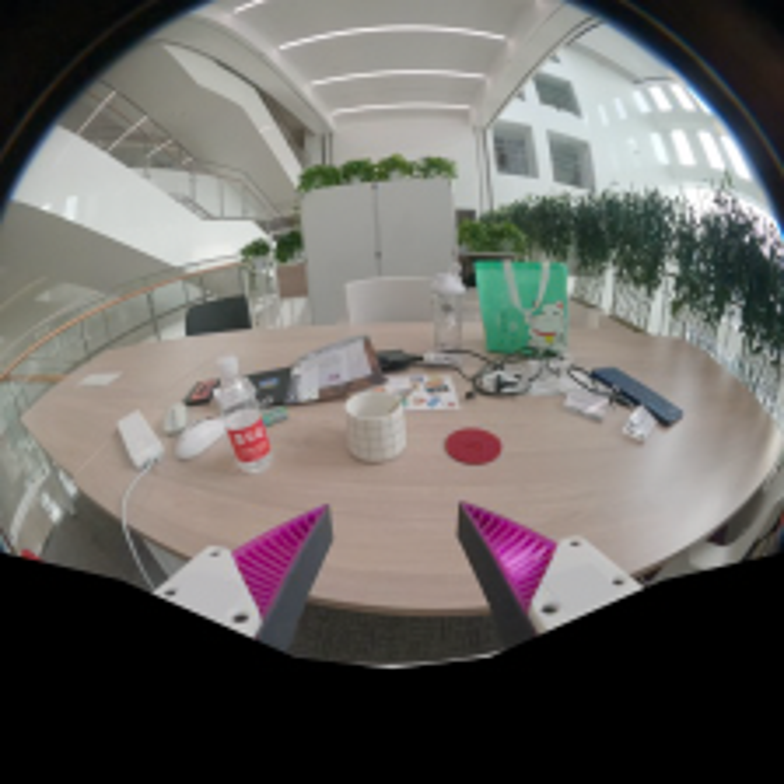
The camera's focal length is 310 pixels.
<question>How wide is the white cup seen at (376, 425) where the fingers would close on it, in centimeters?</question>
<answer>7.9 cm</answer>
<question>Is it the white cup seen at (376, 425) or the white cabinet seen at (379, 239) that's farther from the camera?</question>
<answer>the white cabinet</answer>
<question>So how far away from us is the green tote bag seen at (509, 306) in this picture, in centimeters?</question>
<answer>74.0 cm</answer>
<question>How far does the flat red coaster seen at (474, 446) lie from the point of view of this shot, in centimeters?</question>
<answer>46.0 cm</answer>
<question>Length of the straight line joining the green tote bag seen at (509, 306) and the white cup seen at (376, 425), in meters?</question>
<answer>0.535 m</answer>
